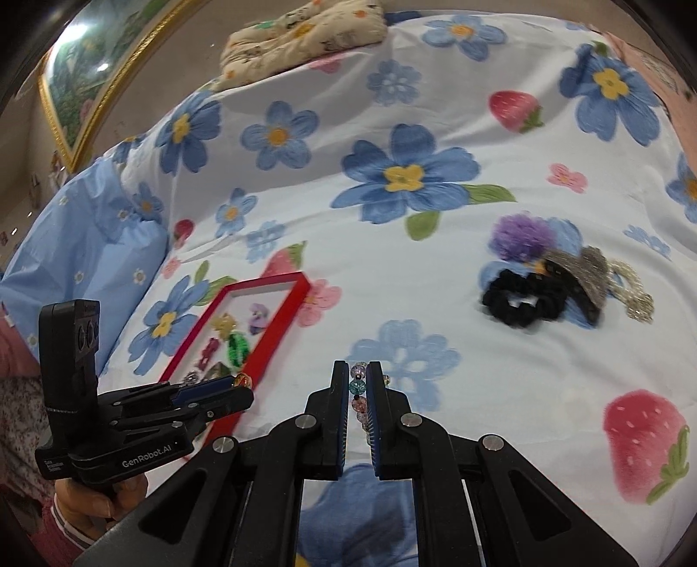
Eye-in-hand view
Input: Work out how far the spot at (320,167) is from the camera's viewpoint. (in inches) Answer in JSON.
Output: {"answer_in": 20.9}
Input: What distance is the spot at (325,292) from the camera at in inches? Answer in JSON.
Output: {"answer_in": 14.2}
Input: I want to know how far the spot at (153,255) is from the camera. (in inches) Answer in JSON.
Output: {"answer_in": 26.5}
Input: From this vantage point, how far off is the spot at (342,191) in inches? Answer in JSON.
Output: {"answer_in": 20.4}
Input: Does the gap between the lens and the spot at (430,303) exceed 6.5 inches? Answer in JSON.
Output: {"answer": true}
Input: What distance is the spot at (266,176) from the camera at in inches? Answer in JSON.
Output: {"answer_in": 22.1}
